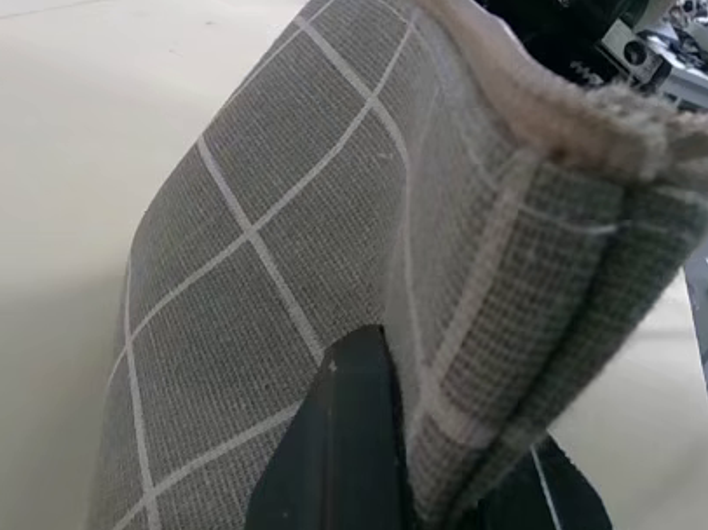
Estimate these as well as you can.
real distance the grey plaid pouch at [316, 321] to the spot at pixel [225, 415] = 0.8 inches.
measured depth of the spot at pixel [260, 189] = 5.1 inches.
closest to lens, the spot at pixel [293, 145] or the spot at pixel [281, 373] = The spot at pixel [281, 373].
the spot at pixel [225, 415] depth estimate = 4.0 inches.
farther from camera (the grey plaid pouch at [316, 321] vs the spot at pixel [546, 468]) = The grey plaid pouch at [316, 321].
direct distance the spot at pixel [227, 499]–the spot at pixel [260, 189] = 2.3 inches.
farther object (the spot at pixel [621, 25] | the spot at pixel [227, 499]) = The spot at pixel [621, 25].
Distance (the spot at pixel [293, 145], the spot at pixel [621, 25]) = 4.0 inches.
